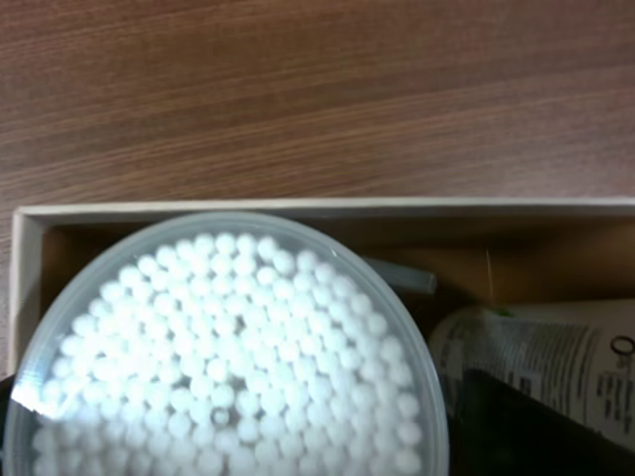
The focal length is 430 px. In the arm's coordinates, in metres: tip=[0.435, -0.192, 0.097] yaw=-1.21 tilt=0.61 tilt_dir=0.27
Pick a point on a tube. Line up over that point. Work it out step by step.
Tube: at (569, 356)
Spot straight below the gripper: (252, 390)
Error right in the image ≈ 0.083 m
Error up in the image ≈ 0.006 m
Image right, in the arm's axes = (cos(yaw), sin(yaw)) = (cos(-1.21), sin(-1.21)) = (0.353, -0.936)
Image up, in the arm's axes = (-sin(yaw), cos(yaw)) = (0.936, 0.353)
Move = error right · image right + error up · image up = 0.083 · (0.353, -0.936) + 0.006 · (0.936, 0.353) = (0.035, -0.076) m
New position = tip + move = (0.435, -0.192) + (0.035, -0.076) = (0.470, -0.268) m
Length of the move = √(0.035² + (-0.076)²) = 0.084 m
Already lined up (within 0.02 m)? 0.084 ≥ 0.02, so no
